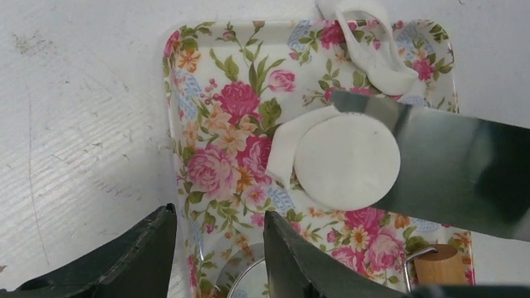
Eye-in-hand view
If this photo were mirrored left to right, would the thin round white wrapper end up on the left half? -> yes
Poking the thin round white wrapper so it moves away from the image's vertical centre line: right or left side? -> left
